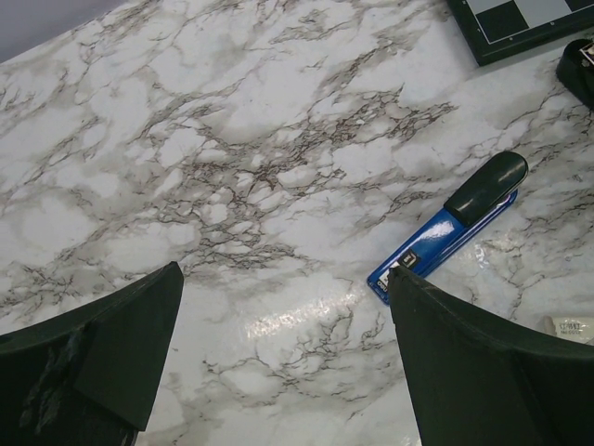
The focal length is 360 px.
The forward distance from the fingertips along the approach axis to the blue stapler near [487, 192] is 0.104 metres.
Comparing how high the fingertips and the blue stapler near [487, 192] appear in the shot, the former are lower.
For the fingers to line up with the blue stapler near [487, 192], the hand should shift 0.142 metres to the right.
